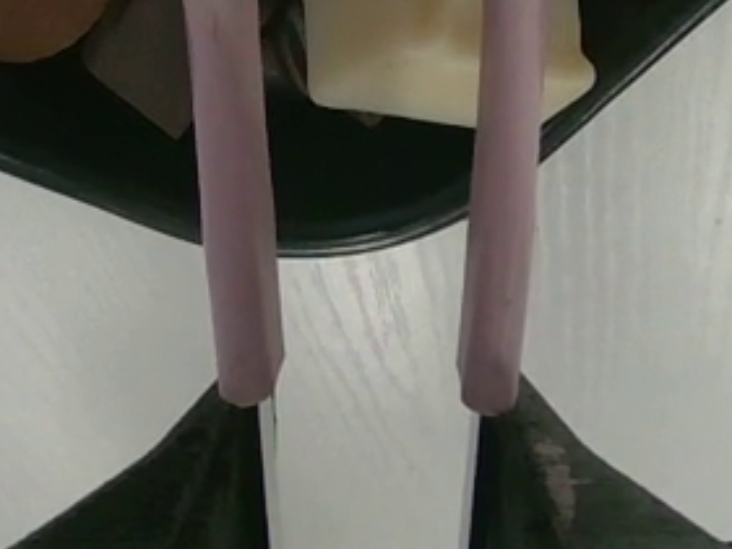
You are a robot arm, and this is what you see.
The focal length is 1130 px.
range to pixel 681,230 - 21.5 cm
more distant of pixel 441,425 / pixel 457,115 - pixel 441,425
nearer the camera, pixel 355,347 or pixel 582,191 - pixel 582,191
